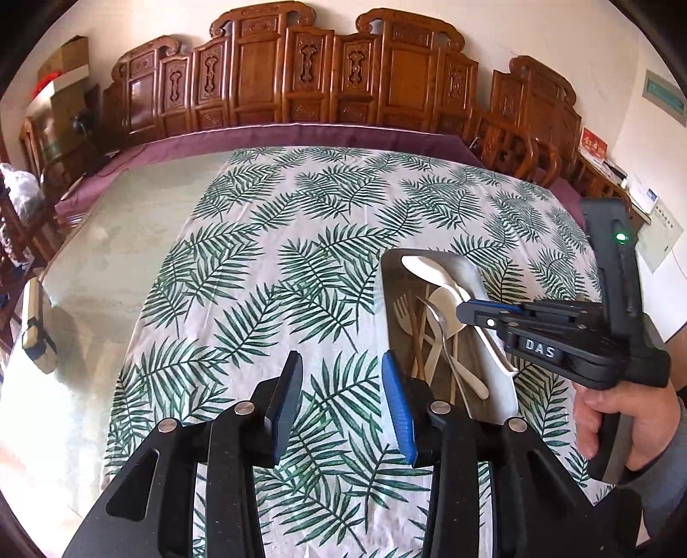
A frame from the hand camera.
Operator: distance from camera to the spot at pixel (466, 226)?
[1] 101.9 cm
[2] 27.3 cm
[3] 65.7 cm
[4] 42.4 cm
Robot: 4
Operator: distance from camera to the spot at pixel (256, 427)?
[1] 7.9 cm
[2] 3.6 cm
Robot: 1
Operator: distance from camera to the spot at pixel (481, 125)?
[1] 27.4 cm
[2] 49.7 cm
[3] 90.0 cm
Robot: 3
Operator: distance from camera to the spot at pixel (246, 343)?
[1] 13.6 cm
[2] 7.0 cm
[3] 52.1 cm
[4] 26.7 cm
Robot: 4
